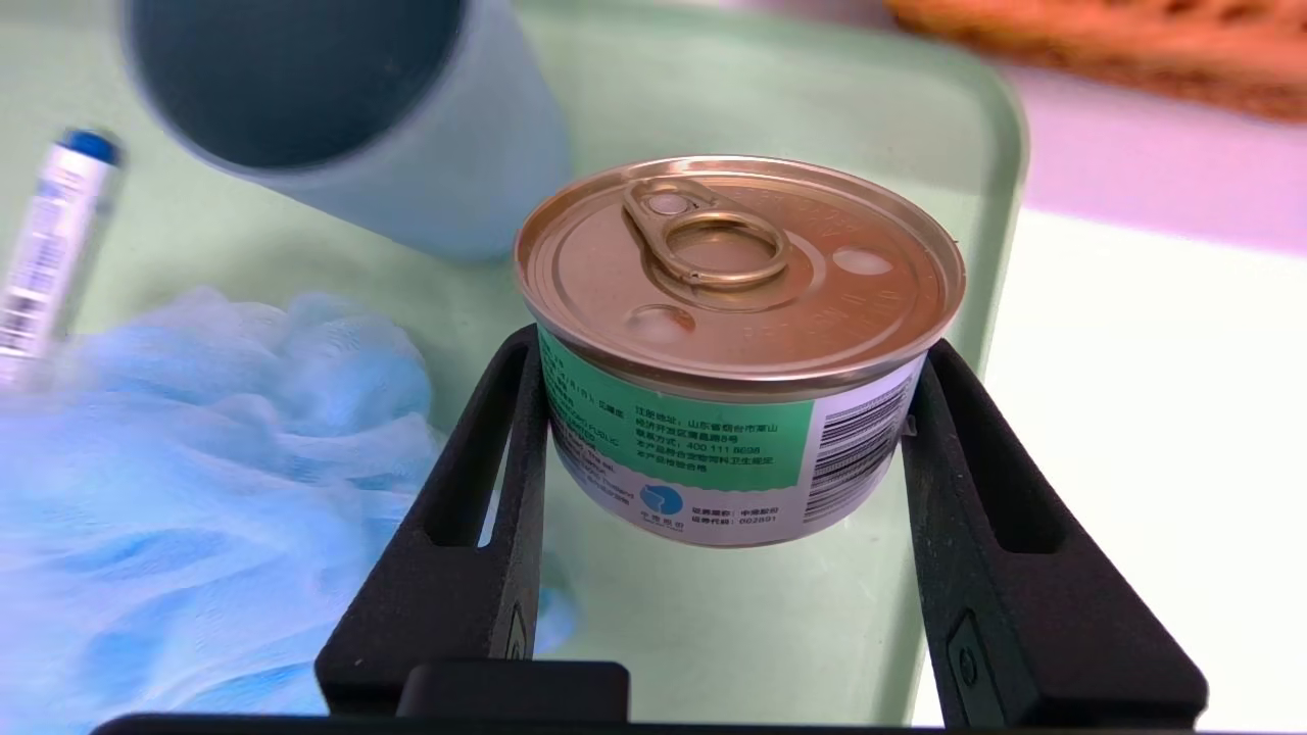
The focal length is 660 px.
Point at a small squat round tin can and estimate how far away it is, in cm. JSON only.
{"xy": [741, 282], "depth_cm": 10.3}
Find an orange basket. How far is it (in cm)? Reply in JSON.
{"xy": [1213, 52], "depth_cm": 17.7}
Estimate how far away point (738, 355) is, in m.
0.091
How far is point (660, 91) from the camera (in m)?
0.227
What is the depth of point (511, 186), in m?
0.179
